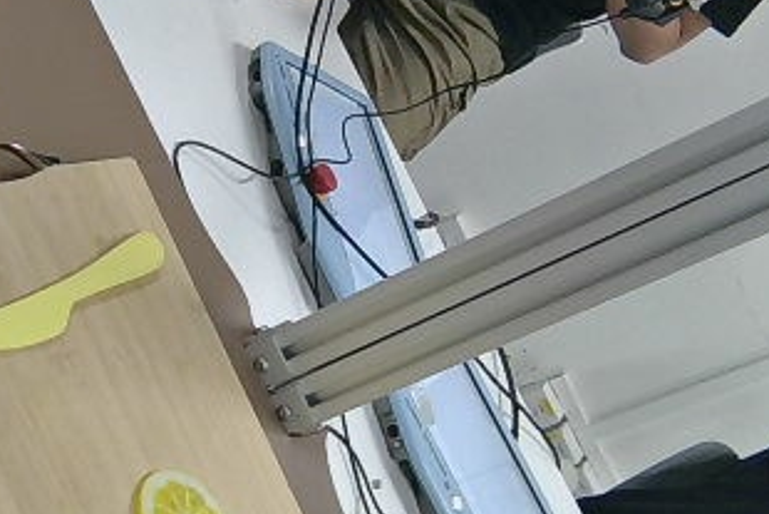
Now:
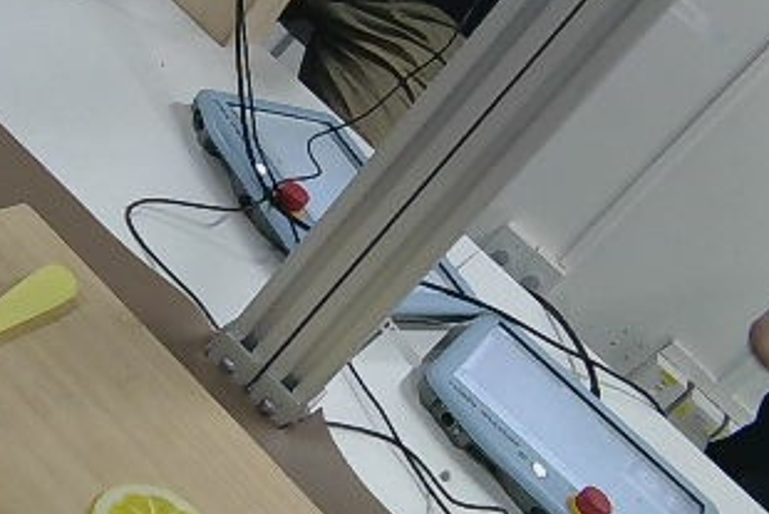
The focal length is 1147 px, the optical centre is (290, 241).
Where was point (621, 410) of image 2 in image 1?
[530, 458]
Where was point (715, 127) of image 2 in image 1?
hidden
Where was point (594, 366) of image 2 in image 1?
[518, 408]
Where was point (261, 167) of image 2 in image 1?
[303, 140]
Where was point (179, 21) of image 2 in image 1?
out of view
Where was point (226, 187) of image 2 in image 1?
[263, 148]
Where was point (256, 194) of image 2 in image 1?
[290, 167]
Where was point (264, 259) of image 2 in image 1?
[276, 227]
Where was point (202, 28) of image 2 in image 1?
out of view
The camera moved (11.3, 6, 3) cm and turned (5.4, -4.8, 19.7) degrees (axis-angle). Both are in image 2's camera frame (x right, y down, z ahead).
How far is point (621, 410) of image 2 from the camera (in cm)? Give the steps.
Same point in image 1: (530, 458)
Lens distortion: small
With the camera's turn undone = (530, 458) rotated by (-5.4, 4.8, -19.7) degrees = (717, 461)
Parallax in x = 717 − 621 = 96 px
Pixels from centre = 717 − 290 = 427 px
Depth = (focal length × move right − pixels from centre × move ahead) / parallax = (1147 × 11.3 − 427 × 3) / 96 = (12961.1 − 1281) / 96 = 11680.1 / 96 = 121.7 cm
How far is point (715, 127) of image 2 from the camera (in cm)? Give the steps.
Same point in image 1: hidden, so can't triangulate
Depth ≈ 235.4 cm
